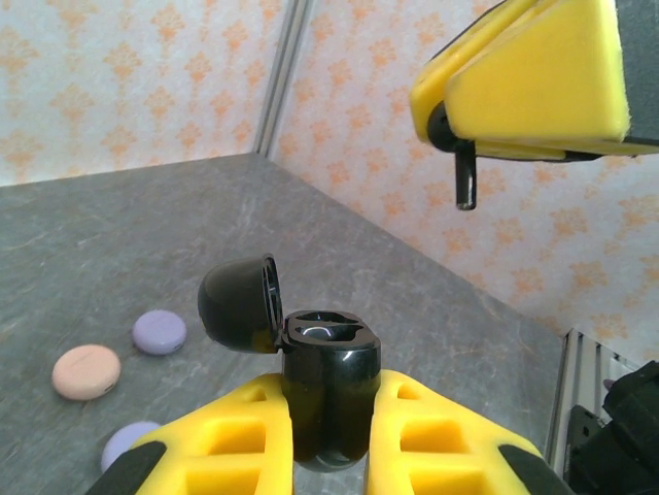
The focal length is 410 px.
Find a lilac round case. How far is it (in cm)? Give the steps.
Position in the image: (159, 330)
Edges: (132, 332), (185, 332)
Apparent size = 185 − 132 = 53 px
Real size ≈ 4.8 cm
Distance = focal length × real size / apparent size = 410 × 4.8 / 53 = 37.1 cm
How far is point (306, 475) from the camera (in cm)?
33.6
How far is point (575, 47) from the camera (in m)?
0.09
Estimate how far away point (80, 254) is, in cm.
46.6
